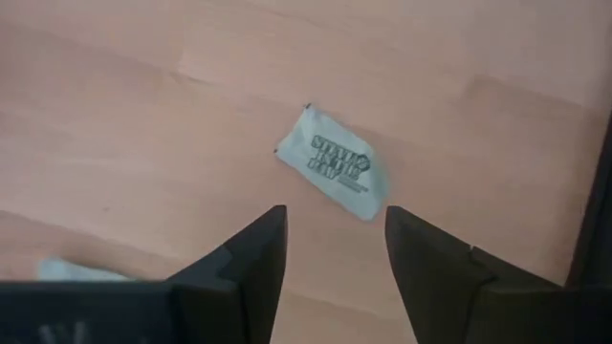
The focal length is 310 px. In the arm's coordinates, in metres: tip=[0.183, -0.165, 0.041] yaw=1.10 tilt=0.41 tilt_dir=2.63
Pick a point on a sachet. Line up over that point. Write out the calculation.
Sachet: at (335, 164)
Where the gripper would land: (324, 214)
Gap right in the picture: about 0.006 m
Gap up in the picture: about 0.026 m
Picture right, in the arm's axes = (cos(yaw), sin(yaw)) = (cos(1.10), sin(1.10)) = (0.454, 0.891)
Picture up, in the arm's axes = (-sin(yaw), cos(yaw)) = (-0.891, 0.454)
Move = gap right * picture right + gap up * picture up = 0.006 * (0.454, 0.891) + 0.026 * (-0.891, 0.454) = (-0.020, 0.017) m
Goal = tip + move = (0.183, -0.165) + (-0.020, 0.017) = (0.163, -0.148) m
Distance to move = sqrt((-0.020)^2 + 0.017^2) = 0.026 m
Lined up already (within 0.02 m)? 0.026 >= 0.02, so no
